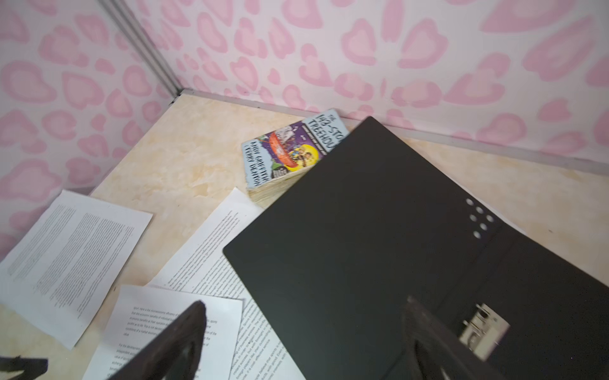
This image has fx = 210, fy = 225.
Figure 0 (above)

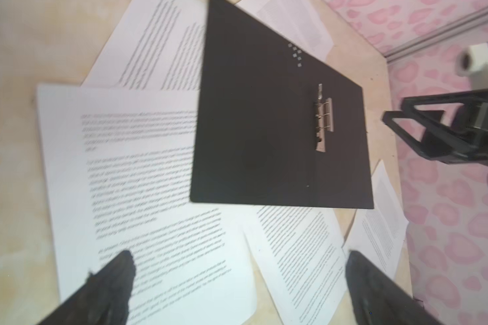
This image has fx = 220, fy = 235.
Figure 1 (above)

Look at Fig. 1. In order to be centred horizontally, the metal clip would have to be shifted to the left.
